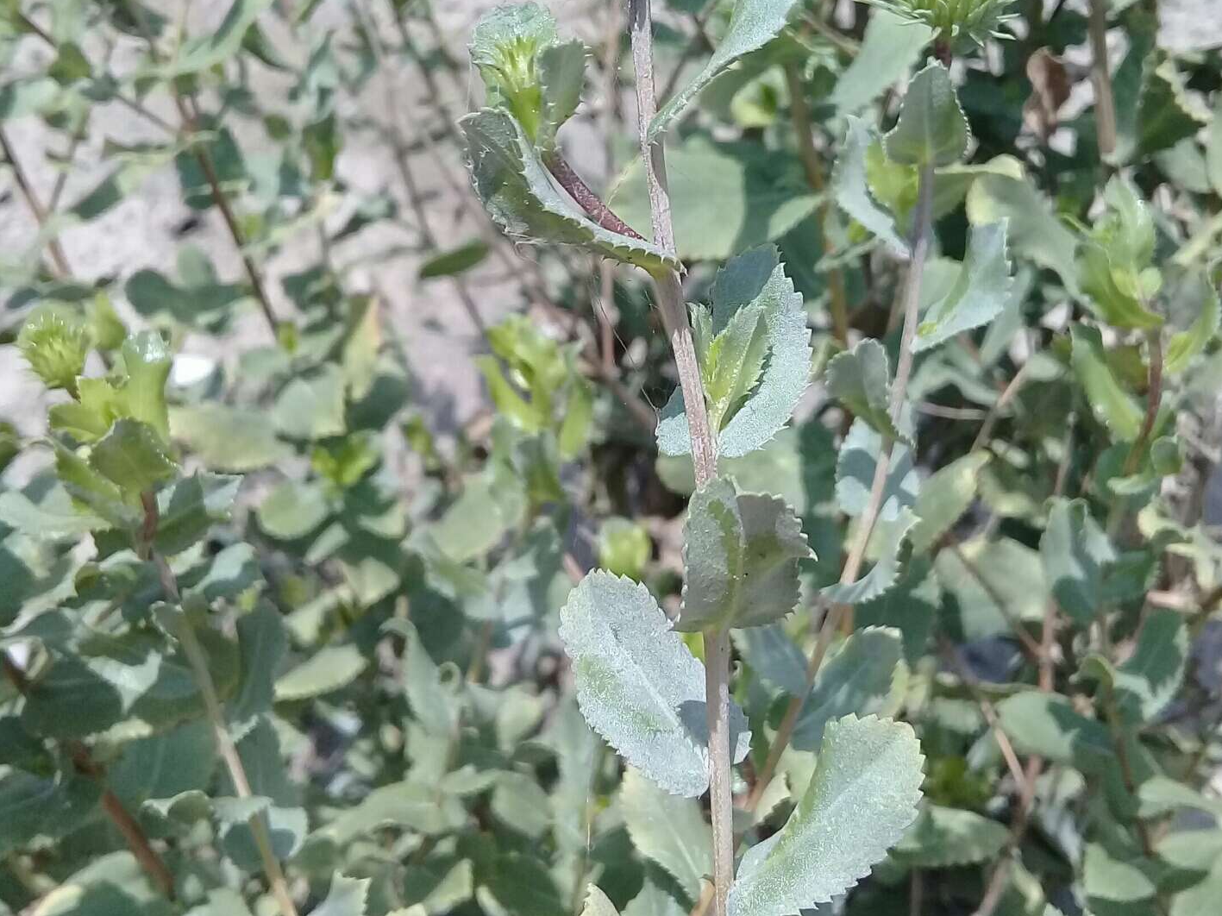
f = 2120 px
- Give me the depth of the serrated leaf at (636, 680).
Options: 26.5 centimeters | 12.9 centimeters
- 26.5 centimeters
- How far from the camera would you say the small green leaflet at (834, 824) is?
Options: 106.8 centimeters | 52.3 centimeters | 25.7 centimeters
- 25.7 centimeters
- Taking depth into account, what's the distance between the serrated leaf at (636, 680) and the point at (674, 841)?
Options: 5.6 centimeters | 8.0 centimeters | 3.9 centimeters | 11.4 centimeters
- 8.0 centimeters
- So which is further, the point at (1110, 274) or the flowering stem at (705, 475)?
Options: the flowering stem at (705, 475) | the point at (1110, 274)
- the point at (1110, 274)
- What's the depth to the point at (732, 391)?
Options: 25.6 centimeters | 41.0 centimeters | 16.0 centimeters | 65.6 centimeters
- 25.6 centimeters
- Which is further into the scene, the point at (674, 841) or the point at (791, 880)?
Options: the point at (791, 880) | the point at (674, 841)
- the point at (674, 841)
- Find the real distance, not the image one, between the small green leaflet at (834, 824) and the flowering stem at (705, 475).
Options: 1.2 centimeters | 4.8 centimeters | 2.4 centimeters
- 4.8 centimeters
